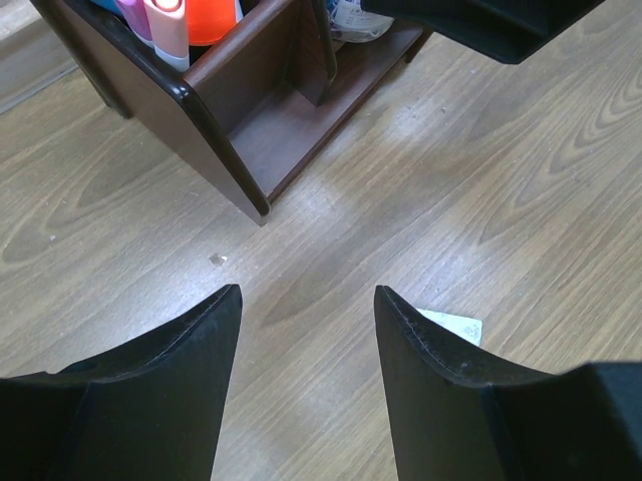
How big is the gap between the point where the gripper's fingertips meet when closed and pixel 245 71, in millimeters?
113

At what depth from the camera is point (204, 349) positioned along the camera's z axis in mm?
105

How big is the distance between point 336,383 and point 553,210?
0.740 feet

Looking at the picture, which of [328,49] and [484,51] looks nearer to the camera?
[484,51]

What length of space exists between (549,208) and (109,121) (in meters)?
0.35

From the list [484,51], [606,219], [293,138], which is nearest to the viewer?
[484,51]

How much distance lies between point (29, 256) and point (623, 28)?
0.52 m

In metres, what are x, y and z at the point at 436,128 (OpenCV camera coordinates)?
(0.091, -0.094, 0.315)

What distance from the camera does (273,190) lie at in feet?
0.80

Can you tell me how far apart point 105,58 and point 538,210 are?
1.042ft

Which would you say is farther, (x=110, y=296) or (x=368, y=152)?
(x=368, y=152)

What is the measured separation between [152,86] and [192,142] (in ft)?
0.14

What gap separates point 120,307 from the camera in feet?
0.86

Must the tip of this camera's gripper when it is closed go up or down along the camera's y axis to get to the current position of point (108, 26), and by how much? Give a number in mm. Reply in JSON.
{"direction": "up", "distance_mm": 103}

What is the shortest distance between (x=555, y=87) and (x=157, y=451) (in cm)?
39.2

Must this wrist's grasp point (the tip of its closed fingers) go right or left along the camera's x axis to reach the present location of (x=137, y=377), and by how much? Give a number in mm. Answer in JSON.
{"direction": "left", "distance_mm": 26}

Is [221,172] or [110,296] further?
[110,296]

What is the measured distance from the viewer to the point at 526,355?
306mm

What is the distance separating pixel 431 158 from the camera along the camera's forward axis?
311mm

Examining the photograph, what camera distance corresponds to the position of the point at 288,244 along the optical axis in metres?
0.29

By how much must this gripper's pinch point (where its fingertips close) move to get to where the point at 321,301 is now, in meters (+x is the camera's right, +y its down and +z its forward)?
(0.005, 0.022, 0.136)

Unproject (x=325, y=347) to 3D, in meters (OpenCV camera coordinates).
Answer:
(0.001, 0.073, 0.282)

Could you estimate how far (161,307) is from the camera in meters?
0.27

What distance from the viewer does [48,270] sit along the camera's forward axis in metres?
0.26

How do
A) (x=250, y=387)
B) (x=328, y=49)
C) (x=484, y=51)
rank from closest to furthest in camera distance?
(x=484, y=51) < (x=328, y=49) < (x=250, y=387)

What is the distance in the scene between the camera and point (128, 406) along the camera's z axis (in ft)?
0.21

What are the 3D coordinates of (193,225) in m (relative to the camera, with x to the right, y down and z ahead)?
(-0.092, -0.014, 0.276)
